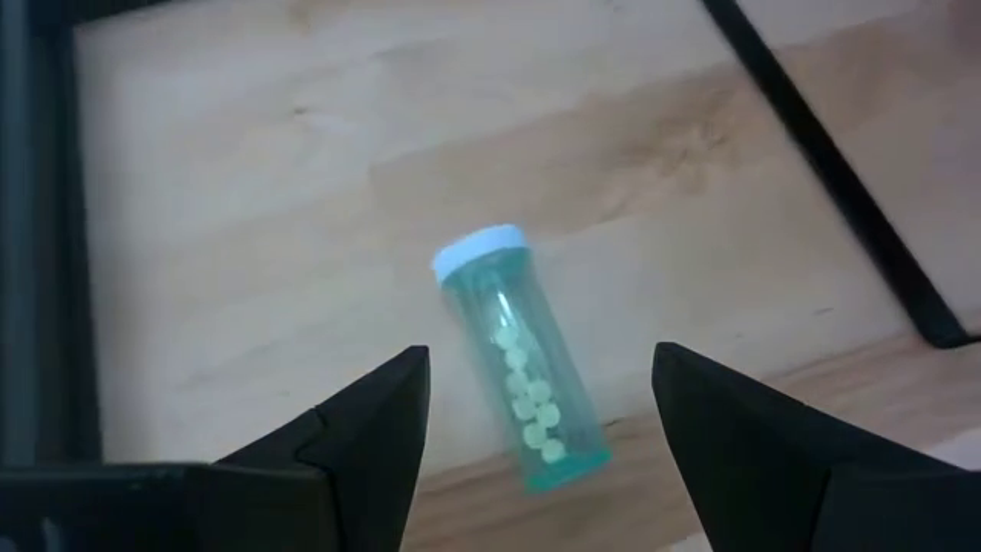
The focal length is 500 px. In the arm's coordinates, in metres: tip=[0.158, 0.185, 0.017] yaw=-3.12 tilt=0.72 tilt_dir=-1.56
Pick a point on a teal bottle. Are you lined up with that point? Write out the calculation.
Teal bottle: at (521, 361)
Where the gripper would land if it went straight down: (533, 385)
Offset right in the image ≈ -0.003 m
Offset up in the image ≈ 0.006 m
Image right, in the arm's axes = (cos(yaw), sin(yaw)) = (cos(-3.12), sin(-3.12)) = (-1.000, -0.022)
Image up, in the arm's axes = (-sin(yaw), cos(yaw)) = (0.022, -1.000)
Move = offset right · image right + offset up · image up = -0.003 · (-1.000, -0.022) + 0.006 · (0.022, -1.000) = (0.003, -0.006) m
Goal = tip + move = (0.158, 0.185) + (0.003, -0.006) = (0.161, 0.179) m
Length of the move = √(0.003² + (-0.006)²) = 0.007 m
Lined up (within 0.02 m)? 0.007 < 0.02, so yes
